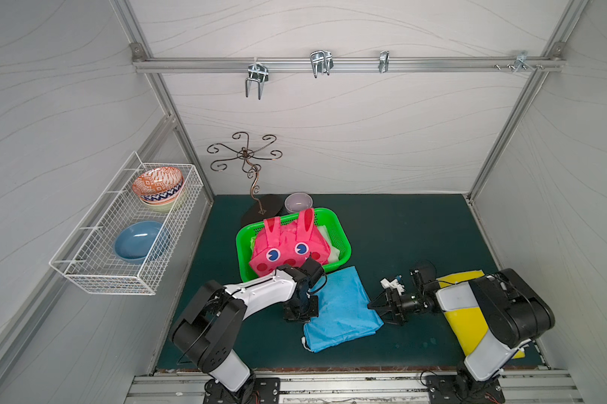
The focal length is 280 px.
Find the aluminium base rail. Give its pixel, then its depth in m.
(149, 394), 0.764 m
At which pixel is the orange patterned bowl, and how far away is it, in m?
(156, 185), 0.747 m
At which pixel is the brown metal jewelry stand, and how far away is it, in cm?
(247, 156), 92.3 cm
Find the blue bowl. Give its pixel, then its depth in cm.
(133, 241), 67.3 cm
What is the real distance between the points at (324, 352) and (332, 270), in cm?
26.1
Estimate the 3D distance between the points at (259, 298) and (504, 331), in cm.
45.3
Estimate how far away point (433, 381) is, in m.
0.771
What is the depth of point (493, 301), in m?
0.502
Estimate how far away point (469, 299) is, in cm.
60.2
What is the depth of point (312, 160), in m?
1.128
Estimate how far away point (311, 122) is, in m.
0.985
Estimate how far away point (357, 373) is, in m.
0.790
